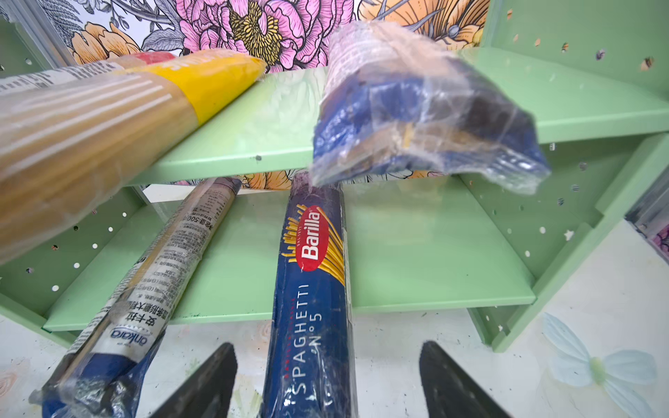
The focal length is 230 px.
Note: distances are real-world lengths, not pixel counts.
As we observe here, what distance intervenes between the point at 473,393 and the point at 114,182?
0.16m

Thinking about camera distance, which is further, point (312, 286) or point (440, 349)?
point (312, 286)

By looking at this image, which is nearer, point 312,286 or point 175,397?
point 175,397

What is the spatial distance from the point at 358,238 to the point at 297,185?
0.328 feet

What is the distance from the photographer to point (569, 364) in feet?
0.91

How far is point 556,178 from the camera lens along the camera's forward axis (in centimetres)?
18.8

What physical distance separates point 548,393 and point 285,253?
0.33 metres

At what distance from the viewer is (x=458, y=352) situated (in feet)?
0.97

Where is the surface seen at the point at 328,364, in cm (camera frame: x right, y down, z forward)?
(0.1, 8.4, 14.7)

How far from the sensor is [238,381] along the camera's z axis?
0.987 feet

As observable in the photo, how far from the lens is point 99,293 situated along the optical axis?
26.3cm

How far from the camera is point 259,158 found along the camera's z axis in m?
0.12

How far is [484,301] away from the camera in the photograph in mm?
214

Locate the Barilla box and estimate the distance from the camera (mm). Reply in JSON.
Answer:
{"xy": [311, 307], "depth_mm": 174}

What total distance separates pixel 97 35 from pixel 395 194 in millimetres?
683

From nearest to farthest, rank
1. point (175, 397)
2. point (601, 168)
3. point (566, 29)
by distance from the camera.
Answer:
point (175, 397) → point (601, 168) → point (566, 29)

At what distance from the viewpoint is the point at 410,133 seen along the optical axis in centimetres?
7.9

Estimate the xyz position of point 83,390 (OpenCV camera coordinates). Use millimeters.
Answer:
(-169, 109, 161)
